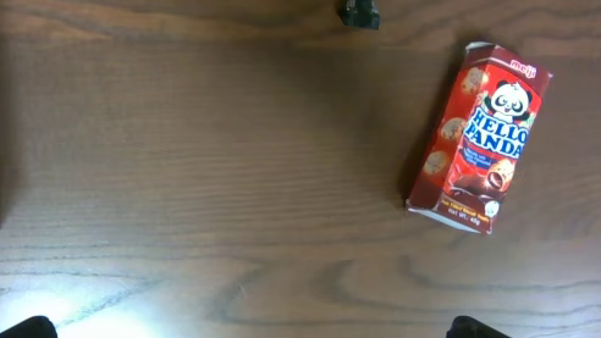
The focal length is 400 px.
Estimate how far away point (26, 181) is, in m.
0.282
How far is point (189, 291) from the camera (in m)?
0.315
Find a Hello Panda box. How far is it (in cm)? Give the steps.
Position in the image: (481, 131)
Endpoints: (447, 223), (513, 54)
Size in pixels = √((513 - 447)² + (223 - 54)²) = 181 px
Physical size ≈ 14.4 cm
Depth = focal length · physical size / size in pixels = 400 · 14.4 / 181 = 31.8 cm
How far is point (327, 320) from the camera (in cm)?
34.5
